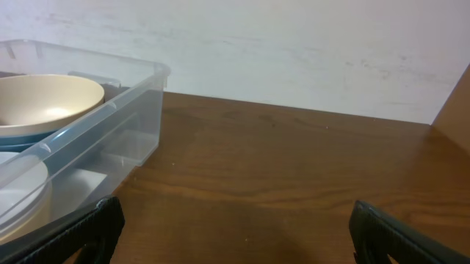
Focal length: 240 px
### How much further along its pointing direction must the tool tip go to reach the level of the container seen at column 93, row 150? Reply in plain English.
About 0.140 m.

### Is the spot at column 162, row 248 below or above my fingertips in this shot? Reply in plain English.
The spot at column 162, row 248 appears below the fingertips in the shot.

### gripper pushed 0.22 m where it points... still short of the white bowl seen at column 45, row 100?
yes

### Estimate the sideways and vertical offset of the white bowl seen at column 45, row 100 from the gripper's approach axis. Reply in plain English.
To line the gripper up with the white bowl seen at column 45, row 100 in its own frame, it should move 0.303 m to the left and 0.041 m down.

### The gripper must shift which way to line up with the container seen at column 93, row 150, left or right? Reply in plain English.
Left, that's it.

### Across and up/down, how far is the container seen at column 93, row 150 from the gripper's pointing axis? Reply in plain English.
The sideways and vertical offset from the gripper's axis to the container seen at column 93, row 150 is 0.144 m to the left and 0.048 m down.

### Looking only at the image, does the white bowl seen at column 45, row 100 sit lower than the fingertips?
No.

